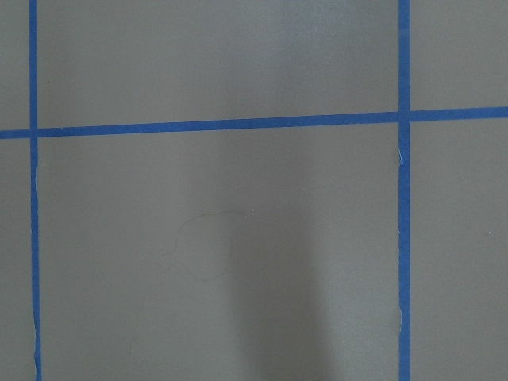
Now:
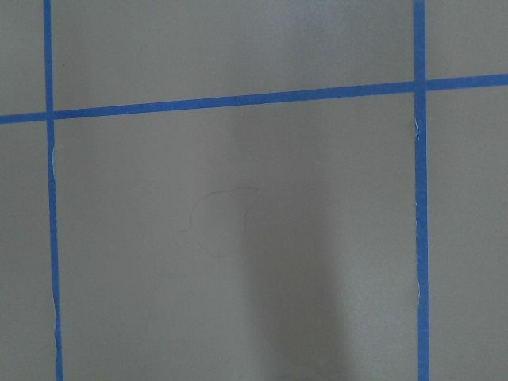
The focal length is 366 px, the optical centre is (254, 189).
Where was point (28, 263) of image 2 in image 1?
[8, 283]
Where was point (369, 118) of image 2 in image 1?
[354, 146]
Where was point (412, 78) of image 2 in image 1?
[396, 109]
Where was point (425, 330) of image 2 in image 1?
[406, 356]
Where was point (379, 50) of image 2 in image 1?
[364, 80]
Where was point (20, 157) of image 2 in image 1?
[2, 174]
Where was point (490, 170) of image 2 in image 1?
[471, 200]
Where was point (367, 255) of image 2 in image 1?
[350, 282]
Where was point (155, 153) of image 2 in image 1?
[141, 174]
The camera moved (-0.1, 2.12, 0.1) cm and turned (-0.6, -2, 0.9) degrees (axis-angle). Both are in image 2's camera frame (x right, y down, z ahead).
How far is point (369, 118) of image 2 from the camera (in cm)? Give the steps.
In image 1: (354, 146)
Lens distortion: small
Corrected for the turn = (354, 146) rotated by (0.6, 2, -0.9) degrees = (367, 140)
Disparity in y = 140 − 118 = 22 px
Pixels from centre = 140 − 189 = -49 px
Depth = (focal length × move down − pixels from centre × move ahead) / disparity = (366 × 2.12 − (-49) × 0.1) / 22 = (775.92 − (-4.9)) / 22 = 780.82 / 22 = 35.5 cm
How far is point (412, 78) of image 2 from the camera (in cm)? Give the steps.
In image 1: (396, 109)
Lens distortion: small
Corrected for the turn = (396, 109) rotated by (0.6, 2, -0.9) degrees = (410, 101)
Disparity in y = 101 − 78 = 23 px
Pixels from centre = 101 − 189 = -88 px
Depth = (focal length × move down − pixels from centre × move ahead) / disparity = (366 × 2.12 − (-88) × 0.1) / 23 = (775.92 − (-8.8)) / 23 = 784.72 / 23 = 34.1 cm
